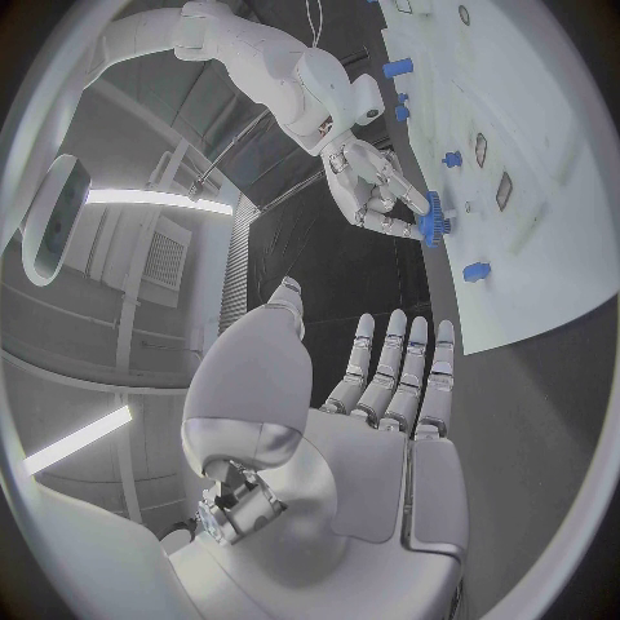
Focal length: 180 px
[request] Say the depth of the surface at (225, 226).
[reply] It's about 209.0 cm away.
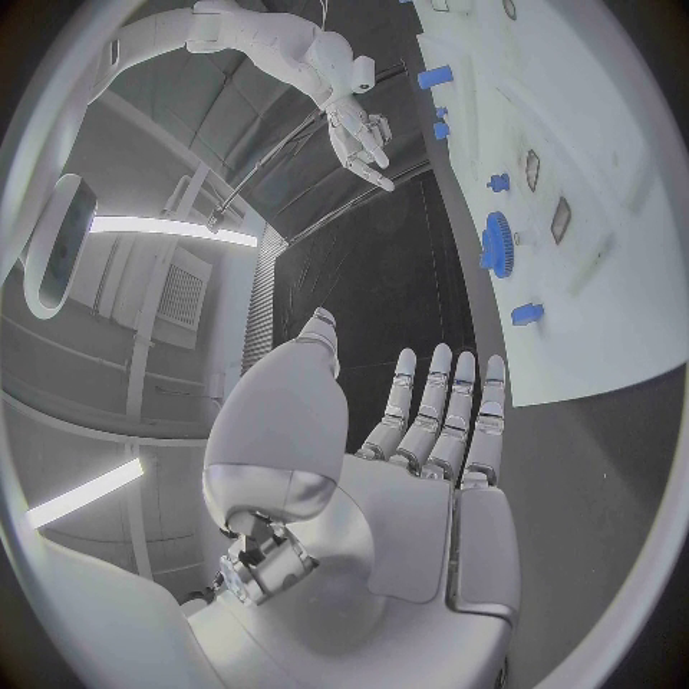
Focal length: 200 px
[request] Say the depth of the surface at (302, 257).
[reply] It's about 153.0 cm away.
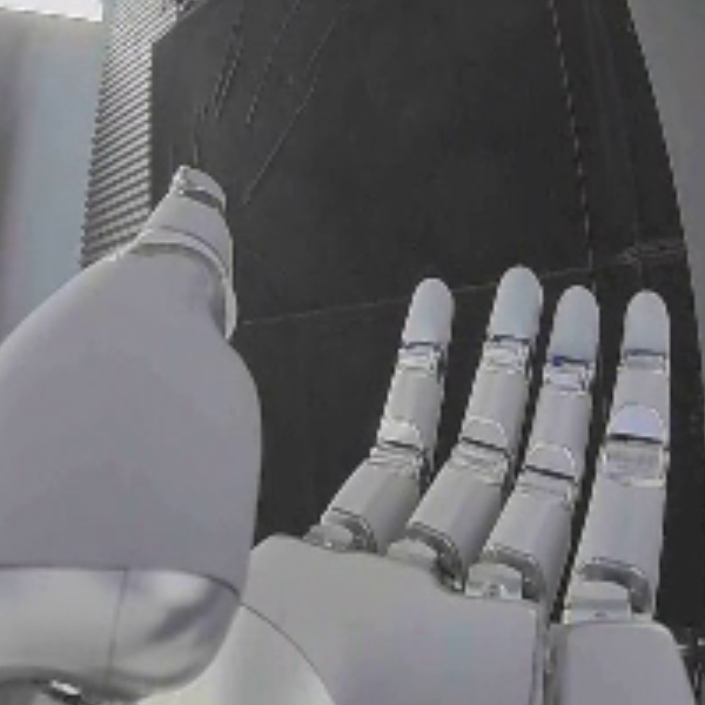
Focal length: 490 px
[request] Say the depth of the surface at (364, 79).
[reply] It's about 104.7 cm away.
